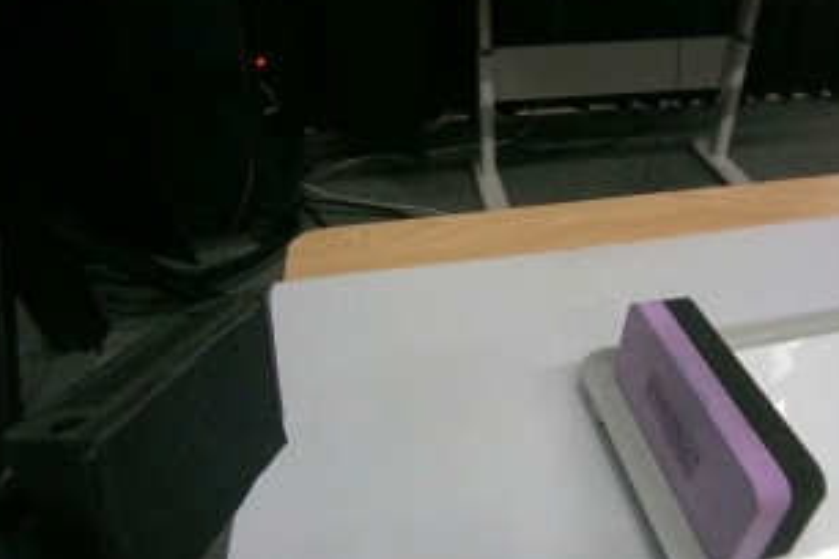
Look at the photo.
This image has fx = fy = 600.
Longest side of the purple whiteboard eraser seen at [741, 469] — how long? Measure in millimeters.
107 mm, roughly.

